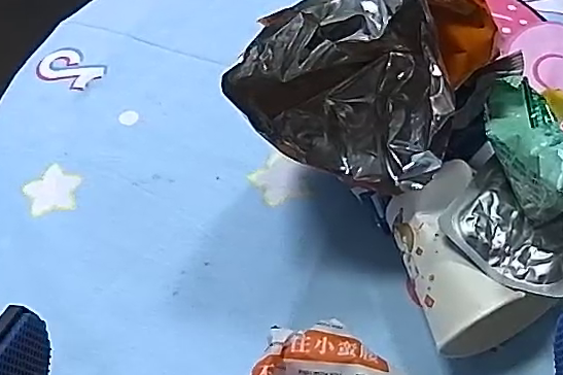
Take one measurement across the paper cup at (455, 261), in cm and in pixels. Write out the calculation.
Real size ≈ 8.4 cm
Opposite edges: (408, 193), (509, 339)
Apparent size = √((509 - 408)² + (339 - 193)²) = 178 px
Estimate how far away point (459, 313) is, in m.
0.256
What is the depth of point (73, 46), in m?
0.452
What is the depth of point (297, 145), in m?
0.273
